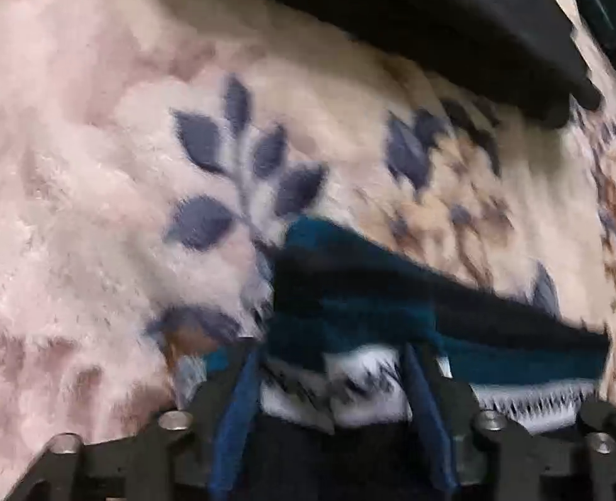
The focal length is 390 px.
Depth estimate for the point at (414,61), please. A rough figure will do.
roughly 7 inches
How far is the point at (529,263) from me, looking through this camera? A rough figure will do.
roughly 8 inches
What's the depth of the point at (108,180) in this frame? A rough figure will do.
roughly 5 inches
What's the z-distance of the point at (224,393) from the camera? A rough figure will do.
roughly 4 inches
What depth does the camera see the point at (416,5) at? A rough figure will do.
roughly 6 inches
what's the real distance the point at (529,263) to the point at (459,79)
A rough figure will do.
roughly 5 inches
